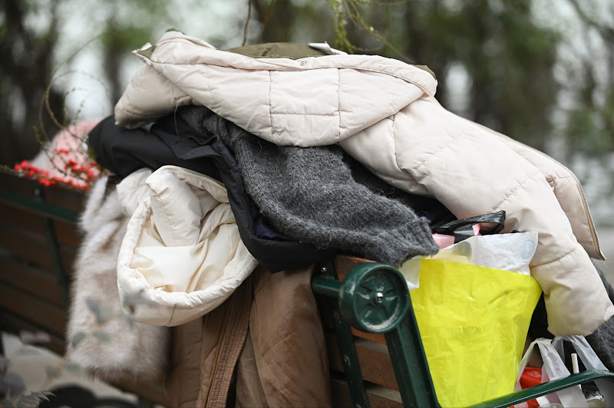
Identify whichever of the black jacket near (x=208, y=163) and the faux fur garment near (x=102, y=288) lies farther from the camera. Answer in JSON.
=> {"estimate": "faux fur garment"}
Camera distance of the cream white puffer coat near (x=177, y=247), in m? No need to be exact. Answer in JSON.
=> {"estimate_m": 1.4}
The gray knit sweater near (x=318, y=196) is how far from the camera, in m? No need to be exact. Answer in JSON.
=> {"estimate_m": 1.3}
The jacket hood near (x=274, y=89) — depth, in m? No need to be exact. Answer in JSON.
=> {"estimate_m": 1.4}
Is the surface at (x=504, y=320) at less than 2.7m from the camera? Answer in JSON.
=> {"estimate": true}
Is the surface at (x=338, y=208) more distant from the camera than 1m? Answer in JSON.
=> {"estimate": true}
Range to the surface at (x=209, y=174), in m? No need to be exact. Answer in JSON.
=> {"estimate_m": 1.5}
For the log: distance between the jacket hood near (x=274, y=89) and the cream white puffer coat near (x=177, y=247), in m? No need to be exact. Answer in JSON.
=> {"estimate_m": 0.3}
